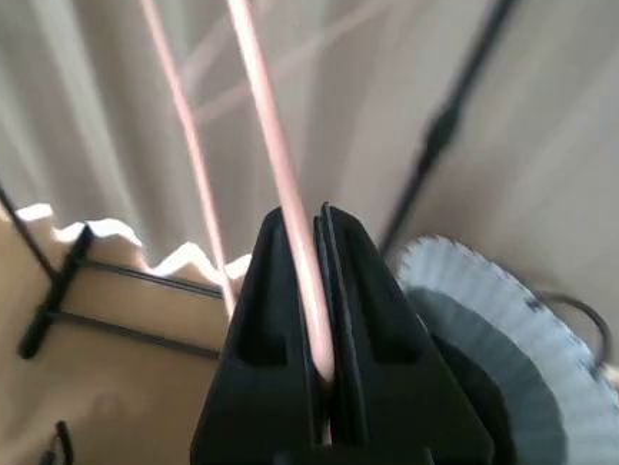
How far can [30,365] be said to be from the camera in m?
1.11

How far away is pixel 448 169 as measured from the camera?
0.84 metres

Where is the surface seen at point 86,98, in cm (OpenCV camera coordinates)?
(-36.5, -22.1, 73.3)

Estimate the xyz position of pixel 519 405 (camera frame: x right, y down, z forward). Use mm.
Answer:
(439, 362, 987)

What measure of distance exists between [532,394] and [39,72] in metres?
1.16

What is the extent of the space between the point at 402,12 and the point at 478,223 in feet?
1.51

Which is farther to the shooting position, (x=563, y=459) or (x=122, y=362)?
(x=122, y=362)

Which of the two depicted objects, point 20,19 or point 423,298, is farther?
point 423,298

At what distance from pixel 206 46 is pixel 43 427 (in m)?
0.96

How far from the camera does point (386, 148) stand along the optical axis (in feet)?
2.72

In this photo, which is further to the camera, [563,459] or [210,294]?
[210,294]

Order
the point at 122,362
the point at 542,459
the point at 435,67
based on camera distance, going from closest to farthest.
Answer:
the point at 435,67, the point at 542,459, the point at 122,362

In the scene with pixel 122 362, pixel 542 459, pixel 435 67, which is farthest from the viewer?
pixel 122 362

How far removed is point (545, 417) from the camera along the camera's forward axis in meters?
0.91

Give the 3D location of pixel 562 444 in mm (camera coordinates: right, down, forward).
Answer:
(457, 384, 856)

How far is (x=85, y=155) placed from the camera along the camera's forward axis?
107.6 centimetres

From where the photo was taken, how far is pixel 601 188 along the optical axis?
787 millimetres

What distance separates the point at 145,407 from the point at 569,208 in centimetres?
101.5

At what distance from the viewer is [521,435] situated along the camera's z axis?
968mm

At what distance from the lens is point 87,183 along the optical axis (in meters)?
1.16

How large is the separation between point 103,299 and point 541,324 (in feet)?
3.46

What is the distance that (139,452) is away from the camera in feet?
3.42

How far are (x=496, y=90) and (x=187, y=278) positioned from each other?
92.6cm
